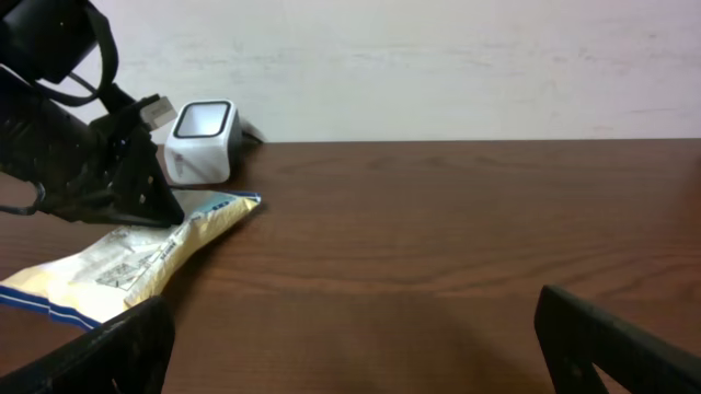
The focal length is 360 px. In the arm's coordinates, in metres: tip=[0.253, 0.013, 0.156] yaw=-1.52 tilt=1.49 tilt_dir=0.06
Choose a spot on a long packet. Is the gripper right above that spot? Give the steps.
Long packet: pixel (81, 288)
Going straight down, the gripper lands: below the image
Offset right in the image ≈ -0.229 m
Offset up in the image ≈ 0.150 m
Image right, in the arm's axes = (cos(yaw), sin(yaw)) = (cos(-1.52), sin(-1.52)) = (0.051, -0.999)
Image up, in the arm's axes = (-sin(yaw), cos(yaw)) = (0.999, 0.051)
Move = offset right × image right + offset up × image up = -0.229 × (0.051, -0.999) + 0.150 × (0.999, 0.051) = (0.138, 0.236) m
New position = tip + move = (0.253, 0.013) + (0.138, 0.236) = (0.391, 0.249) m
Length of the move = √(0.138² + 0.236²) = 0.273 m
Lined up (within 0.02 m)? 0.273 ≥ 0.02, so no
